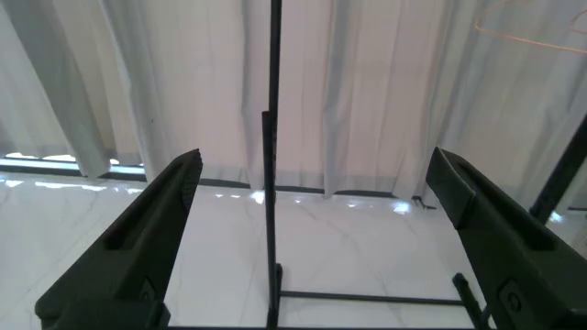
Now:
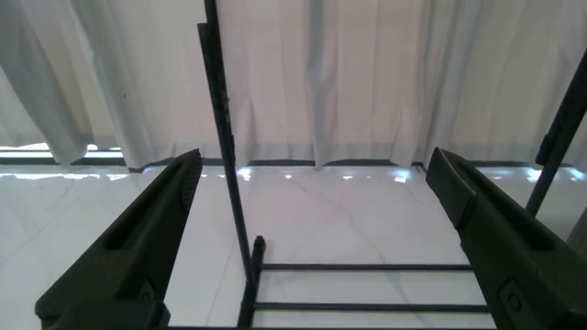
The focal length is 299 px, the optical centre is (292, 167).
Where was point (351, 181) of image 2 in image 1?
[357, 210]
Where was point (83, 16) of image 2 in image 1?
[125, 52]
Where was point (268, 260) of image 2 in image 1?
[285, 288]
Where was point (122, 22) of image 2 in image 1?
[157, 55]
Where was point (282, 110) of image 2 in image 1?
[298, 142]
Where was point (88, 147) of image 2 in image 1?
[111, 161]
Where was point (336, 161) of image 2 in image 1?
[343, 191]
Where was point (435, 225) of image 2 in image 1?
[431, 260]
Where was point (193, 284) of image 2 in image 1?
[220, 307]
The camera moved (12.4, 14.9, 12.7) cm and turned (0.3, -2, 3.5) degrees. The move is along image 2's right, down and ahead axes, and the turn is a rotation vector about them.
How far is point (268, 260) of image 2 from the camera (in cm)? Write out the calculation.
In image 1: (285, 288)
Lens distortion: small
Corrected for the turn = (285, 288) rotated by (-0.3, 2, -3.5) degrees = (303, 290)
Parallax in x = 303 - 268 = 35 px
Pixels from centre = 303 - 292 = 11 px
Depth = (focal length * move right - pixels from centre * move ahead) / parallax = (299 * 12.4 - 11 * 12.7) / 35 = (3707.6 - 139.7) / 35 = 3567.9 / 35 = 101.9 cm
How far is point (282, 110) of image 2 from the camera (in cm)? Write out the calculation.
In image 1: (298, 142)
Lens distortion: small
Corrected for the turn = (298, 142) rotated by (-0.3, 2, -3.5) degrees = (307, 143)
Parallax in y = 143 - 110 = 33 px
Pixels from centre = 143 - 167 = -24 px
Depth = (focal length * move down - pixels from centre * move ahead) / parallax = (299 * 14.9 - (-24) * 12.7) / 33 = (4455.1 - (-304.8)) / 33 = 4759.9 / 33 = 144.2 cm
